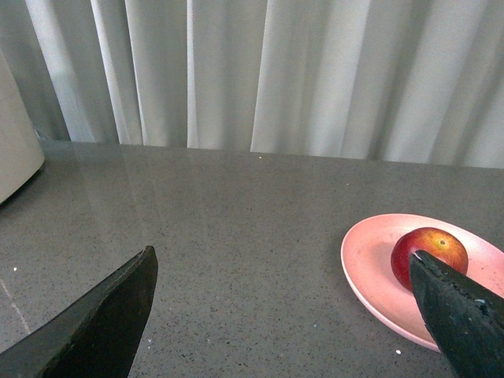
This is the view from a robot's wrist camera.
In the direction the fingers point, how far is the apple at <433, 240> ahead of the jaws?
The apple at <433, 240> is 20.9 cm ahead.
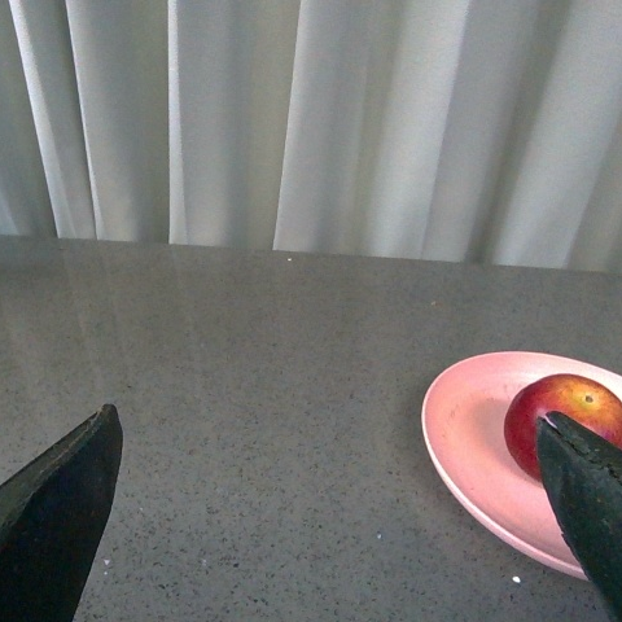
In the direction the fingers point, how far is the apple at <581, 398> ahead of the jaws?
The apple at <581, 398> is 20.8 cm ahead.
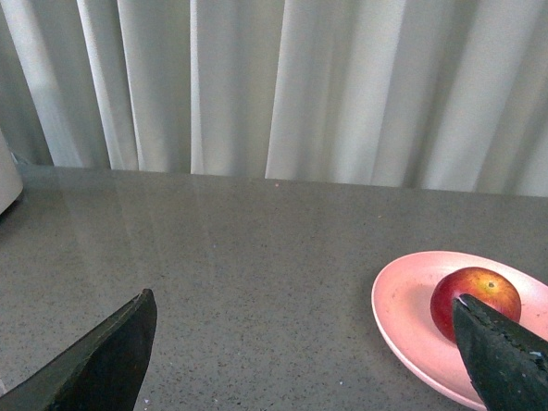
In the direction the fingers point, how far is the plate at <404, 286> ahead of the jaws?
The plate at <404, 286> is 28.3 cm ahead.
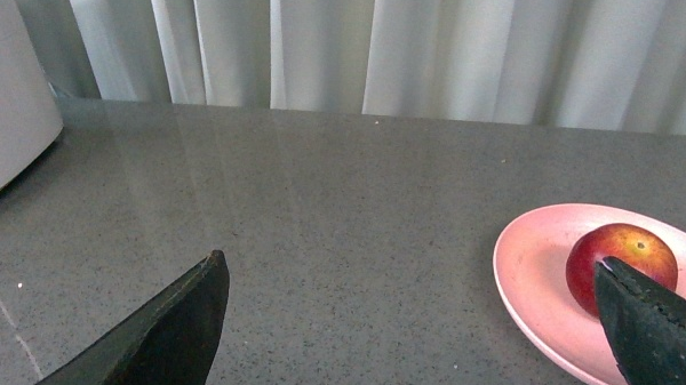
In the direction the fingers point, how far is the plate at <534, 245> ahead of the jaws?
The plate at <534, 245> is 28.6 cm ahead.
